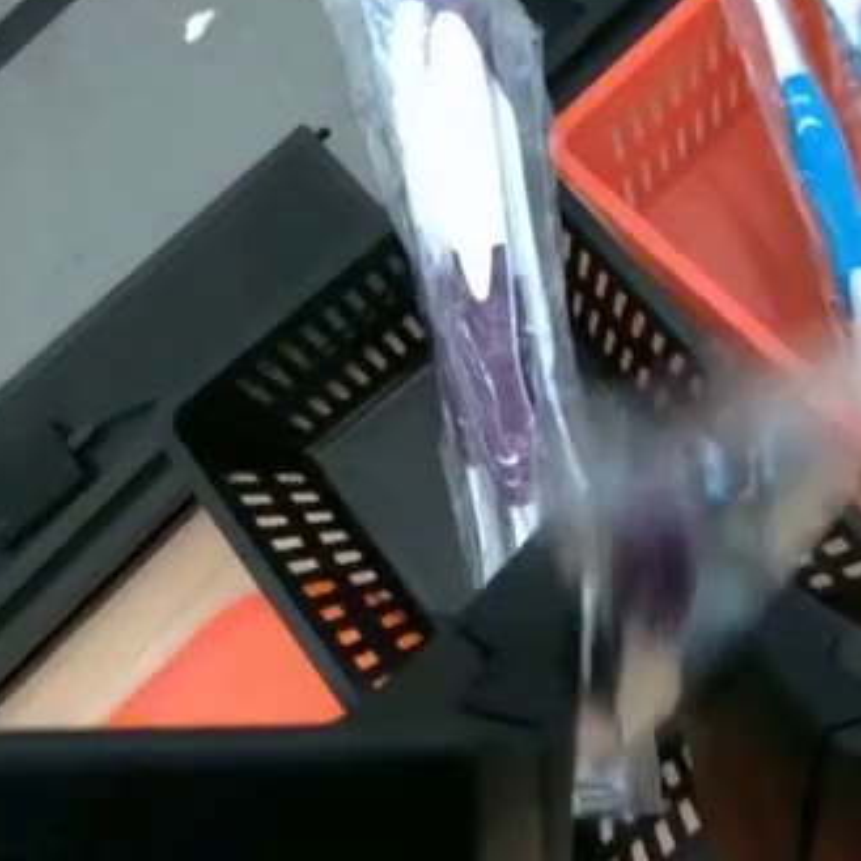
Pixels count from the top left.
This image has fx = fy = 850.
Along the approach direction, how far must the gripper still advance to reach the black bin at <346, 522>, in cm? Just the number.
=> 11.1
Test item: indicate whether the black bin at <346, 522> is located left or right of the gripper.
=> left
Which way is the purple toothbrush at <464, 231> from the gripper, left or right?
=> left
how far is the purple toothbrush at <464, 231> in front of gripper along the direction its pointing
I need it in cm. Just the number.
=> 9.0
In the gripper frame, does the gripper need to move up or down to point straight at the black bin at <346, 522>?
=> down
